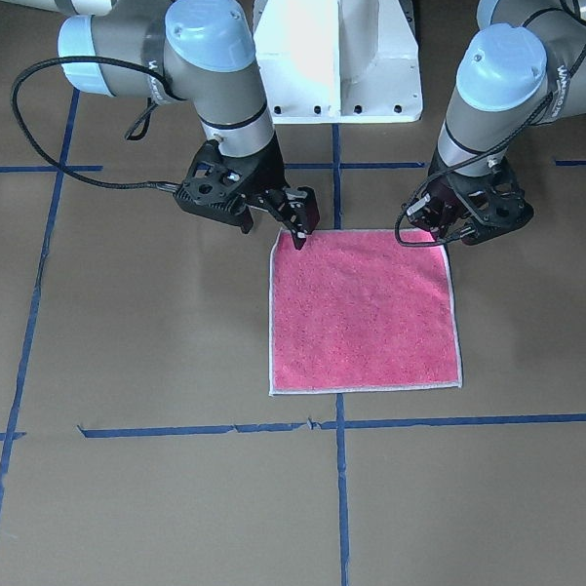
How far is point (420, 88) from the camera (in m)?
1.051
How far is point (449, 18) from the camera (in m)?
1.129
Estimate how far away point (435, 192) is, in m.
0.796
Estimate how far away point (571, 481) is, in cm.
81.6
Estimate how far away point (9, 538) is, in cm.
76.4
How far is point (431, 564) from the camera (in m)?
0.774
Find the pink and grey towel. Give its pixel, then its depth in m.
(350, 310), 0.896 m
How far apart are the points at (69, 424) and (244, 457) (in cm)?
21.6
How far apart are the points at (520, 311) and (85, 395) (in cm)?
57.2
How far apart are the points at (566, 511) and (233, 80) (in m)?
0.601
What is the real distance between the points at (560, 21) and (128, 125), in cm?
64.9
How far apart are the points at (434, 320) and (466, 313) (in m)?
0.047
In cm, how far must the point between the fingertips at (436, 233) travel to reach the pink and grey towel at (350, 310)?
16.3
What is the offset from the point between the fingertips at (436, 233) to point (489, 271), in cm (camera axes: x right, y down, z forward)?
7.4, 5.2, 0.2
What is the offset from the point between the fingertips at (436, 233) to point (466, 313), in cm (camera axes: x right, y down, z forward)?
3.9, 11.2, -2.2
